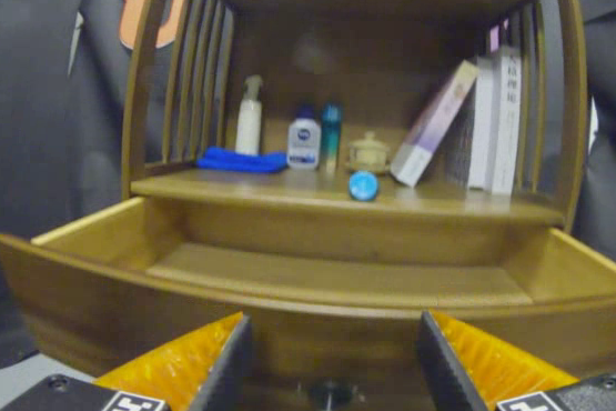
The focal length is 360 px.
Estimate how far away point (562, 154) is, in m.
0.388
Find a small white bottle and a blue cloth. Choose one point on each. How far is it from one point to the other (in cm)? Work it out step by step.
Small white bottle: pixel (304, 131), depth ≈ 66.4 cm
Blue cloth: pixel (221, 159), depth ≈ 57.3 cm
Difference across the image ≈ 14.6 cm
Depth difference = 66.4 - 57.3 = 9.1 cm
Total distance = √(difference across the image² + depth difference²) = √(14.6² + 9.1²) = 17.2 cm
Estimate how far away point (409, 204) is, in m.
0.395
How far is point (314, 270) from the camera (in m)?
0.435
